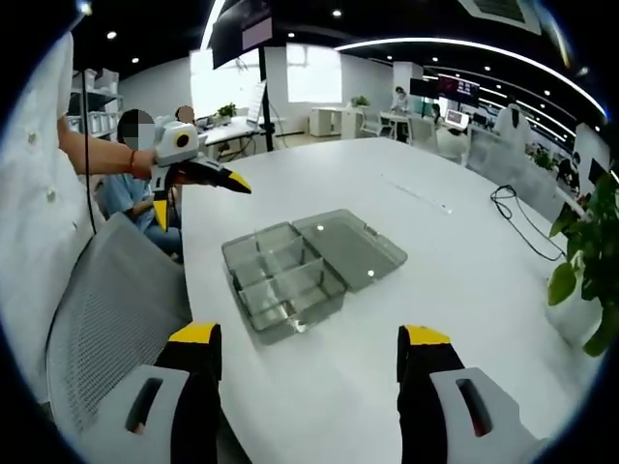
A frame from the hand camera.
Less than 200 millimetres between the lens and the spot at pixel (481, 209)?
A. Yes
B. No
B

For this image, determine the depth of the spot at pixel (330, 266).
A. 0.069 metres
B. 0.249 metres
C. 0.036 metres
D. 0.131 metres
B

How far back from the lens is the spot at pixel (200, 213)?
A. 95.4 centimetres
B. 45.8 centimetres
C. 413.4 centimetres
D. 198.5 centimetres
B

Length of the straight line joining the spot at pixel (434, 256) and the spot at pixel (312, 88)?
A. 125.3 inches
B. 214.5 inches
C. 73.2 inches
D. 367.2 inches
B

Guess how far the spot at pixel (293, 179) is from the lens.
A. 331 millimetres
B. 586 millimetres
B

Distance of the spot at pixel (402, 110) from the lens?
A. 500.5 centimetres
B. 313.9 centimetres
B

